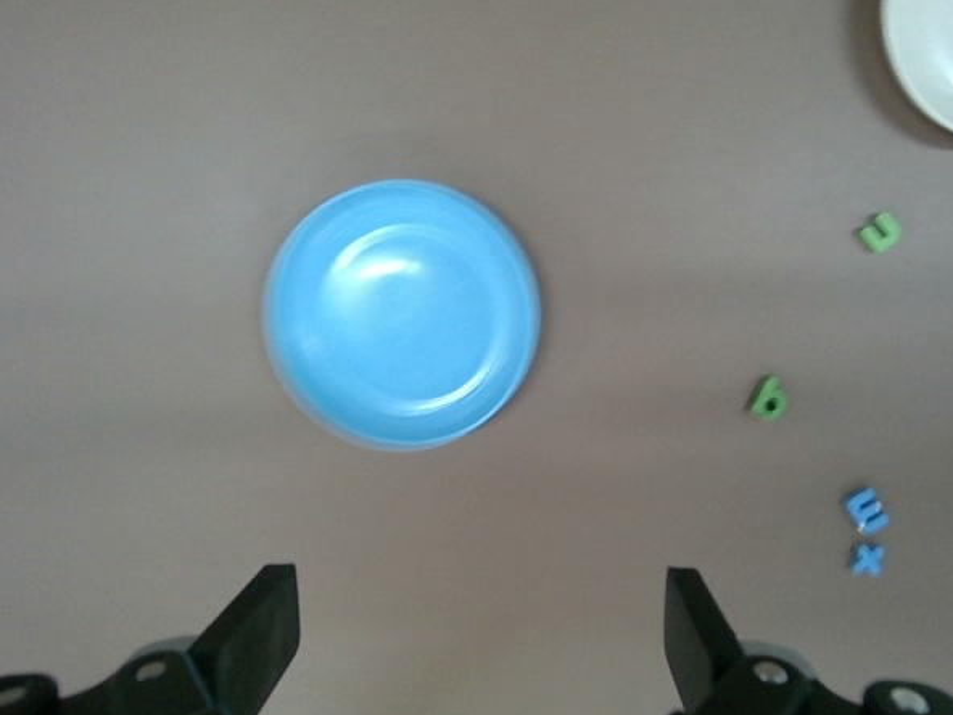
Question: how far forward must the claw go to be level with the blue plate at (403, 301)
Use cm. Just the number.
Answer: 32.2

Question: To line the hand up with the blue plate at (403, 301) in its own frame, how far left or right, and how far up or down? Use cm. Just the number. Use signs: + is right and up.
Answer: [-8.0, 8.3]

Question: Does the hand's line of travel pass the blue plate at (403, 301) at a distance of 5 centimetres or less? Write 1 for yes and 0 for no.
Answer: 0

